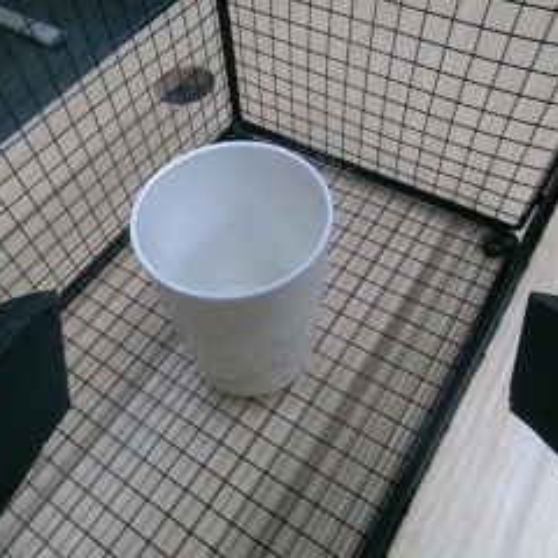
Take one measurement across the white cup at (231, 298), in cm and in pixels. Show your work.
Real span ≈ 11.0 cm
Edges: (231, 142), (231, 391)
Span in pixels = 391 - 142 = 249 px
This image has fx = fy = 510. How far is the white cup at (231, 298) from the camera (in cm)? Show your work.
Depth = focal length · real span / span in pixels = 510 · 11.0 / 249 = 22.5 cm
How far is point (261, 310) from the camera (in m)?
0.169
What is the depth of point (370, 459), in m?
0.233
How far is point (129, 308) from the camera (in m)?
0.289
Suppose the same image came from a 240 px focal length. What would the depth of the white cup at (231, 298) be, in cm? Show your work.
Depth = focal length · real span / span in pixels = 240 · 11.0 / 249 = 10.6 cm
